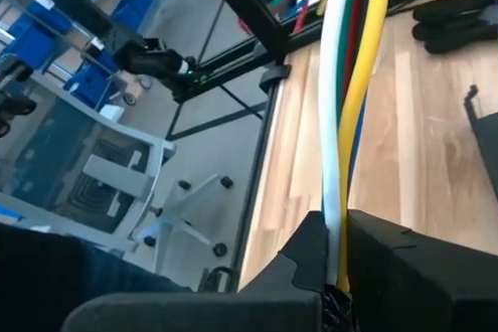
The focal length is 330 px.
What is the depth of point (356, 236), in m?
0.086
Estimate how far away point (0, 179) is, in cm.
113.2
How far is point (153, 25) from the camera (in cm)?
405.8
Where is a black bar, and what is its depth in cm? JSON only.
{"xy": [272, 39], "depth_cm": 52.6}
